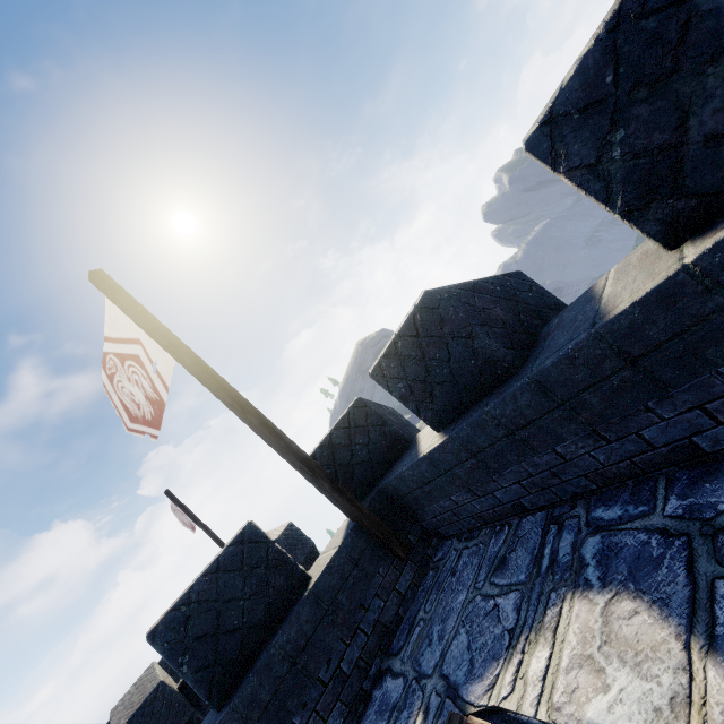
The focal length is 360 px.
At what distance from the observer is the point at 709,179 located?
1.67m

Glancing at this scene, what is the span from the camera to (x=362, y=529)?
4.33m

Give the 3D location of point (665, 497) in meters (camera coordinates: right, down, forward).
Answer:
(1.85, 0.82, 2.21)

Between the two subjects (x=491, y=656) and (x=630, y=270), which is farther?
(x=491, y=656)

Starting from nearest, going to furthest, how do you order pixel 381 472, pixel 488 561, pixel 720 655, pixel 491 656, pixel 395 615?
pixel 720 655 → pixel 491 656 → pixel 488 561 → pixel 395 615 → pixel 381 472

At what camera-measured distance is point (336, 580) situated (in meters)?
3.95

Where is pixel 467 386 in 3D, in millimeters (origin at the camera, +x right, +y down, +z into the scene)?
(940, 216, 3217)

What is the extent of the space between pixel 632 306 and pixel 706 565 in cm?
130

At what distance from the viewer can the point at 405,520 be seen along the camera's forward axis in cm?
456

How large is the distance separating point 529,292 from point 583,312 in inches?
39.4

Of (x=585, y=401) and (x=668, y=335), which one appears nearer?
(x=668, y=335)

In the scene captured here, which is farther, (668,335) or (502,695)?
(502,695)

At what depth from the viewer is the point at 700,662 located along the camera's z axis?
150 centimetres

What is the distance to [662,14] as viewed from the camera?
4.87 feet

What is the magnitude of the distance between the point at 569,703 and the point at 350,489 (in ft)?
11.3

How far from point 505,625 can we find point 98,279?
19.2 feet

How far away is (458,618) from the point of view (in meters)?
3.13

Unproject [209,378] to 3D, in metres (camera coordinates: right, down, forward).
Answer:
(-1.93, 0.21, 4.60)

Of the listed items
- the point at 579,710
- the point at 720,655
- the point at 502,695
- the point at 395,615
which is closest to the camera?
the point at 720,655

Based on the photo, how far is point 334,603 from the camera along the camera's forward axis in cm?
383

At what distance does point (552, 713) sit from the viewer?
187 centimetres

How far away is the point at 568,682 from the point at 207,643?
3.24 meters

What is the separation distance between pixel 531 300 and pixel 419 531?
308cm
